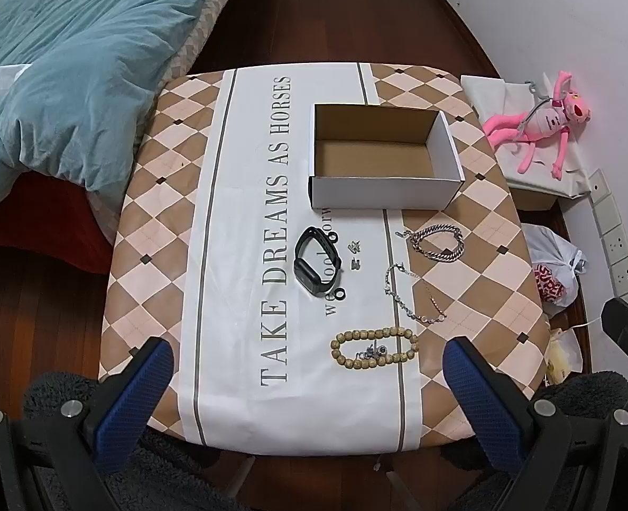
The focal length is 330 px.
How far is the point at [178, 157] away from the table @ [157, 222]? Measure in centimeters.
~10.8 cm

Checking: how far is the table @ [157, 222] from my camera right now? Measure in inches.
~15.5 in

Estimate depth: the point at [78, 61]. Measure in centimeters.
~32.8 cm

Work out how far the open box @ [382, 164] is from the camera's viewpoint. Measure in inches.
~16.7 in

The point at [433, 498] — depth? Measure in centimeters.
~60.8 cm

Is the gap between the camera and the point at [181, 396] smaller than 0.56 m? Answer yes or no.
yes

